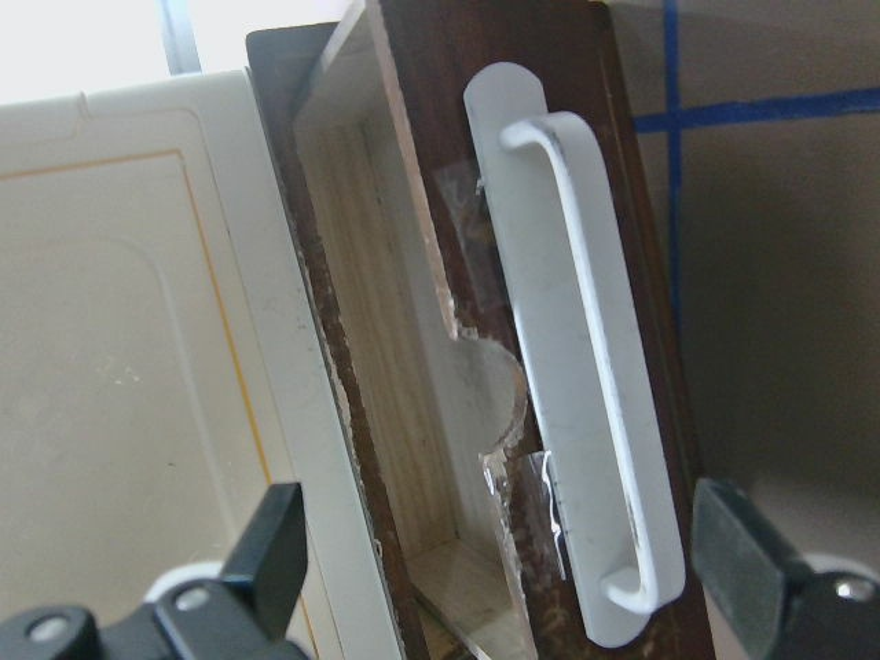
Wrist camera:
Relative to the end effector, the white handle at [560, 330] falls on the right.
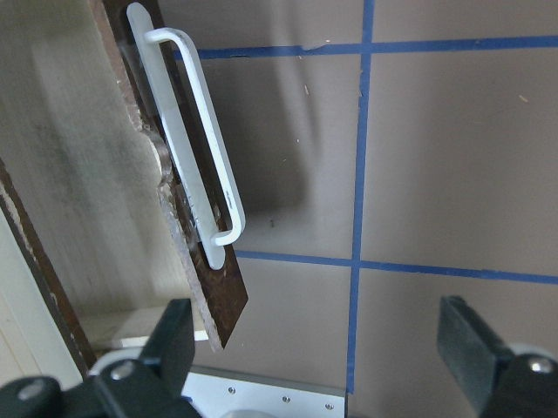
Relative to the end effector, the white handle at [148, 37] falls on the left.
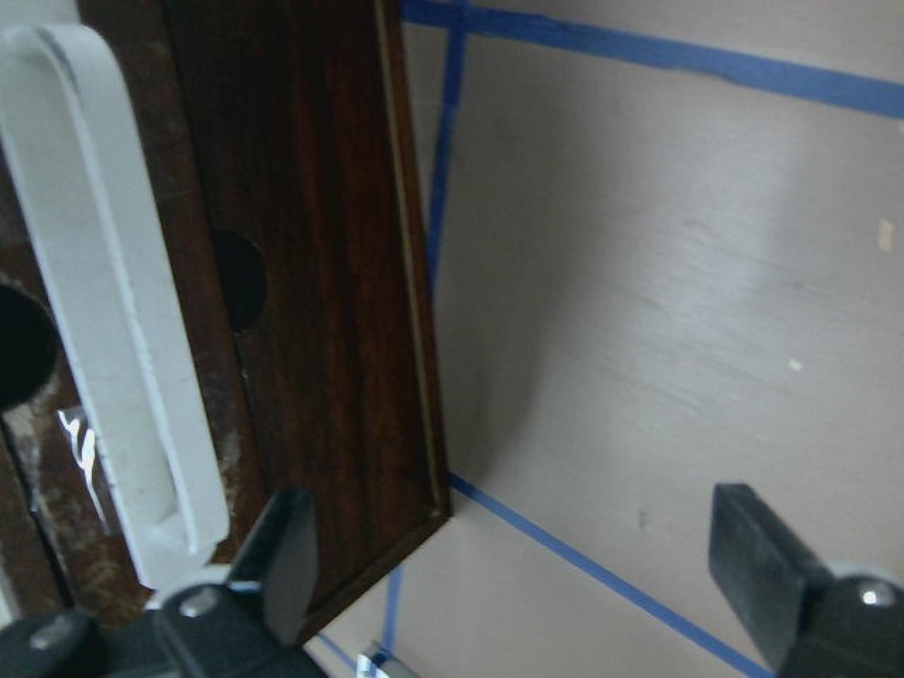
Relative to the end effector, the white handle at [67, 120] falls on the left.
